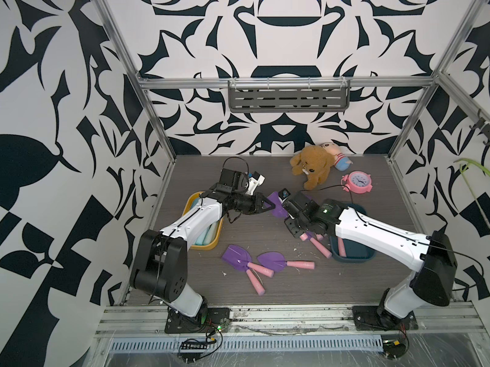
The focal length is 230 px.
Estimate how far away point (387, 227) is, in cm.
49.4
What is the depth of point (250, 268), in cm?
86.1
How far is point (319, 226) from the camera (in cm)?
54.6
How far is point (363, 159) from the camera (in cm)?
127.1
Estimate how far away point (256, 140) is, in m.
1.204
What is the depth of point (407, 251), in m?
0.453
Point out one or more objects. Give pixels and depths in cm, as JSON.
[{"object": "brown plush dog", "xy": [314, 162], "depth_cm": 97.0}, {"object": "small pig doll", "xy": [342, 162], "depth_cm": 111.9}]
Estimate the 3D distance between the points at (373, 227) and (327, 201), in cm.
12.4
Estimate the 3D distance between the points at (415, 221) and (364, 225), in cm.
66.1
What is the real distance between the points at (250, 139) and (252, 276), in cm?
65.9
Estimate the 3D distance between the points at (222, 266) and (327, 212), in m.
0.511
